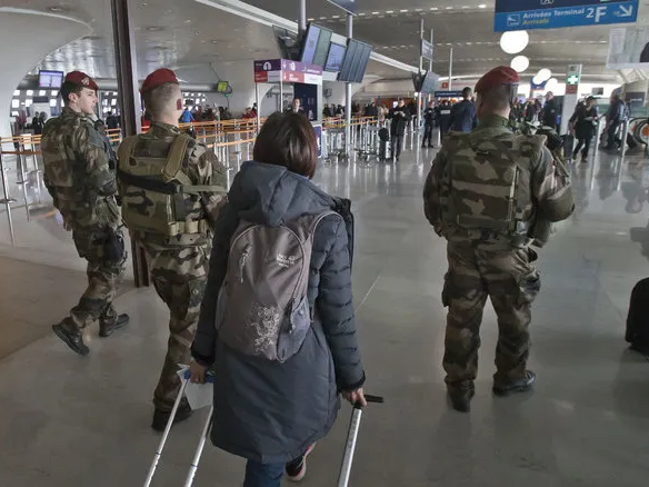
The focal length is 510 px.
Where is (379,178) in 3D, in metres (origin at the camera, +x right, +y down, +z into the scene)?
(1.23, -1.45, 11.37)

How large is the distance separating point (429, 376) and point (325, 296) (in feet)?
6.52

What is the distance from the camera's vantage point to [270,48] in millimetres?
24850

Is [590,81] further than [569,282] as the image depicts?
Yes

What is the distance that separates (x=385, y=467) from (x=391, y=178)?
9375 mm

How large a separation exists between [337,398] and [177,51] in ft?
88.1

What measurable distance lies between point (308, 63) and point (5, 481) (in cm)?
1148

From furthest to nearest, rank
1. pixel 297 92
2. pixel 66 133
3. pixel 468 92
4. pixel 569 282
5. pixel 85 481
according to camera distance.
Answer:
pixel 297 92
pixel 468 92
pixel 569 282
pixel 66 133
pixel 85 481

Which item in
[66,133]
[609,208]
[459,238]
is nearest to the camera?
[459,238]

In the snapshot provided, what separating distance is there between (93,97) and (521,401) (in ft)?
11.0

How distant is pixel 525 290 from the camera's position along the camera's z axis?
8.88ft

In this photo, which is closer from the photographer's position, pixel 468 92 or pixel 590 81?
pixel 468 92

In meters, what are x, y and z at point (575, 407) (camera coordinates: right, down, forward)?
(1.44, 0.94, 2.92)

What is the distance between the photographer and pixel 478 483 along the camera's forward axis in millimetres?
2332

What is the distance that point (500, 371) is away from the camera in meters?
3.06

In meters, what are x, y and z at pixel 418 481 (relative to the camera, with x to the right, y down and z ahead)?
(0.43, 1.10, 2.34)

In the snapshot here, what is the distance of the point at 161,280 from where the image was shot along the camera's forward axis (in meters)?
2.66

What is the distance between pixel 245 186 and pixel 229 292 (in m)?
0.31

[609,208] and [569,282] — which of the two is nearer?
[569,282]

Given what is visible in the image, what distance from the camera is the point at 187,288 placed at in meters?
2.64

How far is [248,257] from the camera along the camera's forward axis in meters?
1.42

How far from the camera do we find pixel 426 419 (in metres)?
2.81

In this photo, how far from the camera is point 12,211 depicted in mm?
8389
